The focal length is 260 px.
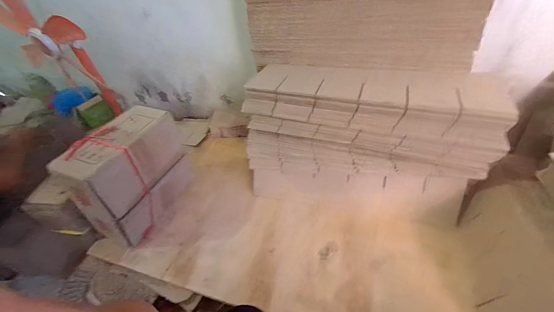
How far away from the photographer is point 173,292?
62.9 centimetres

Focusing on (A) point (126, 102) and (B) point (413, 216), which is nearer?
(B) point (413, 216)

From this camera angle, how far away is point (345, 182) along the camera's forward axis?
0.76 metres

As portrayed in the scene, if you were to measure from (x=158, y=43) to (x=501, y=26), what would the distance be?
1.20m

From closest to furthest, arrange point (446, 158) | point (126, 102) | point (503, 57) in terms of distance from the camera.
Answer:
1. point (446, 158)
2. point (503, 57)
3. point (126, 102)

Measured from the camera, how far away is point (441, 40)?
0.61 m

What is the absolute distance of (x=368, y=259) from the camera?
0.65 metres

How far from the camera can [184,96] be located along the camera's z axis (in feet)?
3.90

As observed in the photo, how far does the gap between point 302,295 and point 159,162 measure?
0.50 meters

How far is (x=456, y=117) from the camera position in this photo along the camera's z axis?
1.732ft

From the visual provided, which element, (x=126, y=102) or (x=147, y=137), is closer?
(x=147, y=137)

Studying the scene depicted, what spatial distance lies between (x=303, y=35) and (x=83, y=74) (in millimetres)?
861

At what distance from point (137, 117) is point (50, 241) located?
376mm

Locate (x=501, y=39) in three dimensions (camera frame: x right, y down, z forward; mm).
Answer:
(622, -323, 728)

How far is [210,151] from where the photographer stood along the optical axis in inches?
38.51

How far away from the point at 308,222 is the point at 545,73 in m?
0.79

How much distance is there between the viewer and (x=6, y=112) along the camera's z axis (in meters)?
1.08

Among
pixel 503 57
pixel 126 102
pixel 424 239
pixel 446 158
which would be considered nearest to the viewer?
pixel 446 158

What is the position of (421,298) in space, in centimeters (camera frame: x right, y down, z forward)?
(31.2, 30.8, 56.9)

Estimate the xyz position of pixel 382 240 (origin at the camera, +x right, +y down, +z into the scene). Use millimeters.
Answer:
(275, 222, 689)

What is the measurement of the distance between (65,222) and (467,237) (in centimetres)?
99.8

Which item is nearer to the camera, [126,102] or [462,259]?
[462,259]

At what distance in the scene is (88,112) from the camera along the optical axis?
1211 mm
